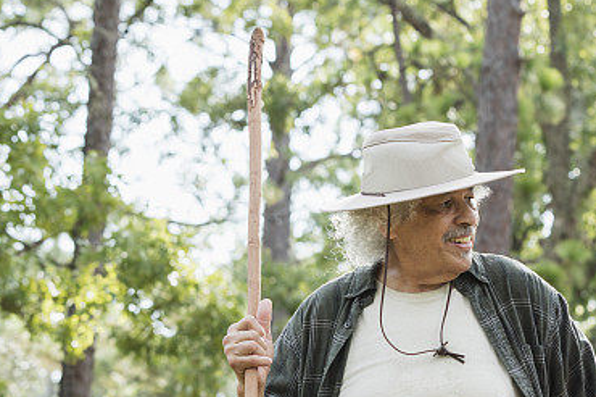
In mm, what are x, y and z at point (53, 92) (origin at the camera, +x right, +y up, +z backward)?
(-2196, 948, -13116)

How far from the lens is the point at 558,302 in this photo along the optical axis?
3.79m

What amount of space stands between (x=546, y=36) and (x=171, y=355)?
7.93 m

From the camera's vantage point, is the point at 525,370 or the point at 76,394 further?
the point at 76,394

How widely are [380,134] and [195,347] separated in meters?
6.65

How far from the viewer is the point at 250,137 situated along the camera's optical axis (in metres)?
3.55

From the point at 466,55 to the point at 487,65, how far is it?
1.93m

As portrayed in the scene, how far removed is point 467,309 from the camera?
12.1 feet

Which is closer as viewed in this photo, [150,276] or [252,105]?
[252,105]

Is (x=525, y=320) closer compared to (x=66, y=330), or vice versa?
(x=525, y=320)

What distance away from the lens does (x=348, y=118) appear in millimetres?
17788

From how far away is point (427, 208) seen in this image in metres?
3.70

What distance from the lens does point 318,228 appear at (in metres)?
16.7

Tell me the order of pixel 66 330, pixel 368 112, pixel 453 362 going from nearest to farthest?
pixel 453 362
pixel 66 330
pixel 368 112

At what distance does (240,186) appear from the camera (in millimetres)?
18839

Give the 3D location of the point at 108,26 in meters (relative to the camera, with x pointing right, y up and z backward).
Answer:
(-1.46, 1.32, -11.27)

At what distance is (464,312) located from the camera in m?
3.68

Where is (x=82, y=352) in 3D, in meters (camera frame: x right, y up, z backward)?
(-1.45, -1.04, -9.74)

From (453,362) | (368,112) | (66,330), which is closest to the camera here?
(453,362)

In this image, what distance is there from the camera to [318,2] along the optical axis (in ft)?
48.7

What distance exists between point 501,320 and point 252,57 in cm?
93

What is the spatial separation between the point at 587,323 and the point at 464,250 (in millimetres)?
10904

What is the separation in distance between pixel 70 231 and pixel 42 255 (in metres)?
1.75
